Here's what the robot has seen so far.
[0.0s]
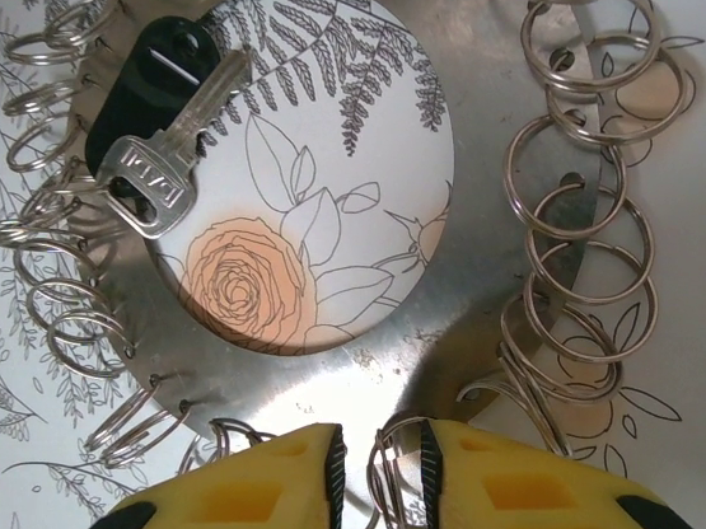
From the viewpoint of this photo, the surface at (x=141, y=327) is 0.140 m away.
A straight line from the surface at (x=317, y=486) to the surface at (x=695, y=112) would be 0.088 m long.
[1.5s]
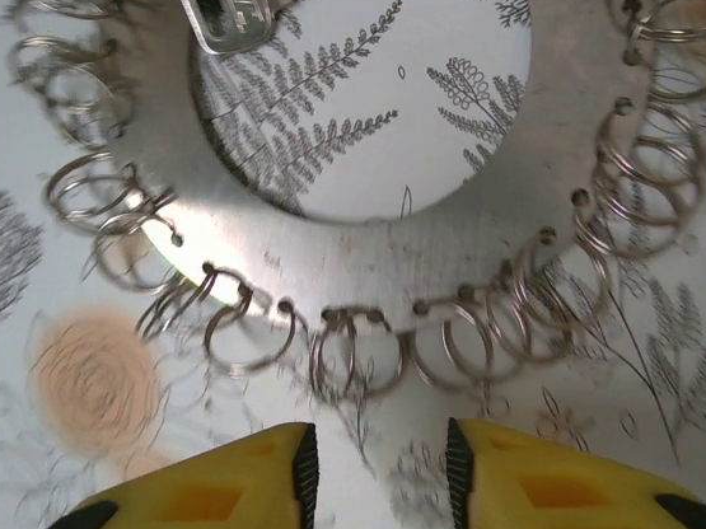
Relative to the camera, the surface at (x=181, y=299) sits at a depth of 0.136 m.
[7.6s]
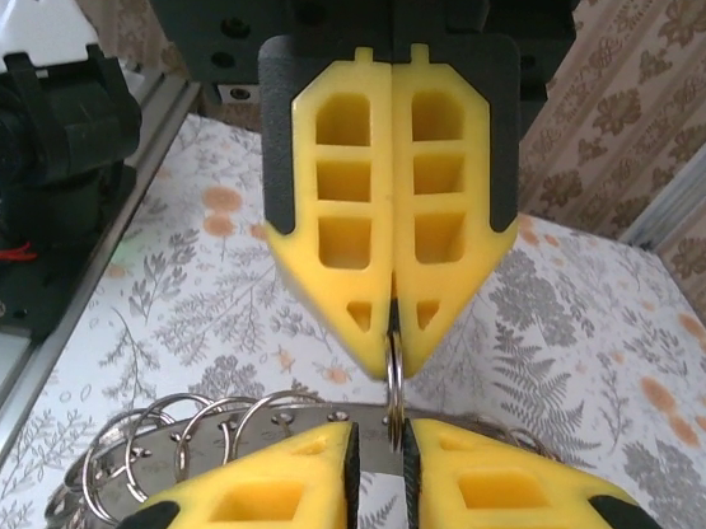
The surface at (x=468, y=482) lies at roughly 0.070 m from the camera.
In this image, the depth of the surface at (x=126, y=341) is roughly 0.362 m.
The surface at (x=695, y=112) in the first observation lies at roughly 0.083 m from the camera.
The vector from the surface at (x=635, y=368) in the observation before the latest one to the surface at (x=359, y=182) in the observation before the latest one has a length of 0.080 m.
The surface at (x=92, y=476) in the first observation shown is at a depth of 0.152 m.
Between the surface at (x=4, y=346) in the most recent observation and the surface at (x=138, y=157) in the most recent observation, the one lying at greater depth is the surface at (x=138, y=157) in the most recent observation.
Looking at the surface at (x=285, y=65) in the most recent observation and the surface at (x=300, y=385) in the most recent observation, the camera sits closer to the surface at (x=285, y=65) in the most recent observation.
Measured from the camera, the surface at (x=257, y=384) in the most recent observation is 0.371 m away.
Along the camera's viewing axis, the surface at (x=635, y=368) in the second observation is 0.114 m out.
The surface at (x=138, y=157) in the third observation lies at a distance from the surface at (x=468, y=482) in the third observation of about 0.515 m.
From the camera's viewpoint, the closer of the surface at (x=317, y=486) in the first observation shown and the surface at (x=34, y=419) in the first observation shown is the surface at (x=317, y=486) in the first observation shown.
